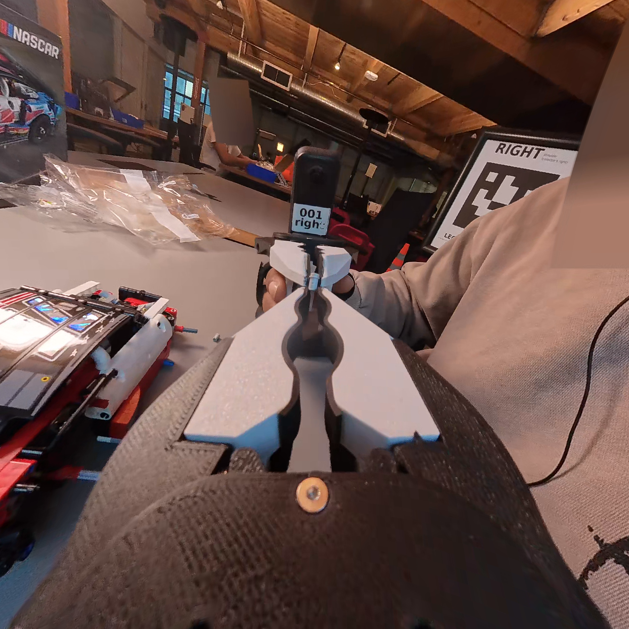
Question: What is the depth value of the desk at (221, 272) (centimeters)? No need to be exact. Leave out the unit.
Answer: 48

Question: Camera distance of the point at (195, 49) (centimeters)? No need to be exact. Leave out the unit.
Answer: 493

Question: Out of the point at (580, 58) and the point at (13, 93), which is closer in?
Answer: point at (13, 93)

Question: Could you estimate how far the point at (298, 241) is from the camera (centimeters)? No need to be exact. Leave out the unit.
Answer: 25

Question: How far from the point at (298, 241) is the desk at (221, 272) (centimeters)? No need to be exact. Leave out the unit.
Answer: 28

